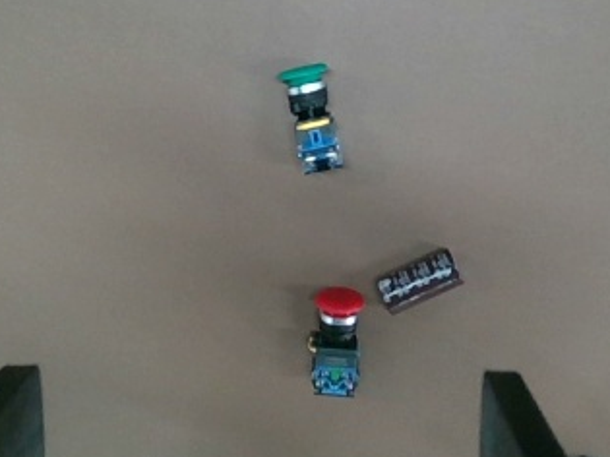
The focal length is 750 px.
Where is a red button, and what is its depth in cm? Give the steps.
Position in the image: (337, 303)
Endpoints: (316, 302), (365, 302)
Apparent size = 365 − 316 = 49 px
Actual size ≈ 3.7 cm
Distance = focal length × actual size ÷ apparent size = 750 × 3.7 ÷ 49 = 56.6 cm
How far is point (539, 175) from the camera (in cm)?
57.9
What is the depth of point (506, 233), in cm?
58.5
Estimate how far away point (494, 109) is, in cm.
57.5
